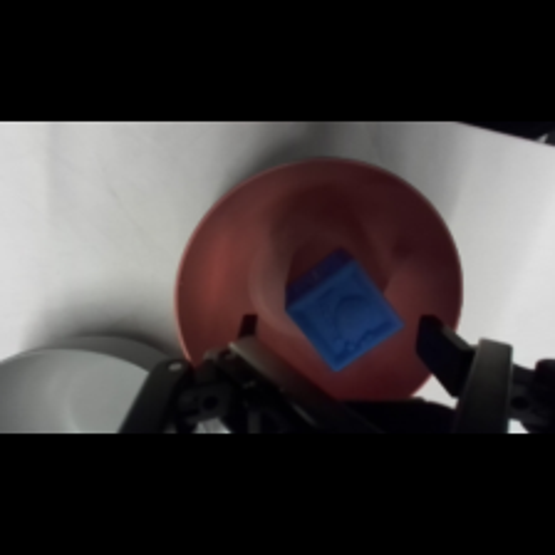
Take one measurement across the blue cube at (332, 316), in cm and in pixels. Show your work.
Physical size ≈ 5.0 cm
Edge pixels: (307, 336), (372, 286)
Apparent size = √((372 - 307)² + (336 - 286)²) = 82 px
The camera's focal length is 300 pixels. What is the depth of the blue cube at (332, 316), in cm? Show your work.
Distance from the camera = focal length × physical size / apparent size = 300 × 5.0 / 82 = 18.3 cm
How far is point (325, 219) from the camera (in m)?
0.23
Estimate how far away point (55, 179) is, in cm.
21.4
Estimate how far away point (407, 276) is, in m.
0.22
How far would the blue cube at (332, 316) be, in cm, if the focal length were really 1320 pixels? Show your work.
Distance from the camera = focal length × physical size / apparent size = 1320 × 5.0 / 82 = 80.5 cm
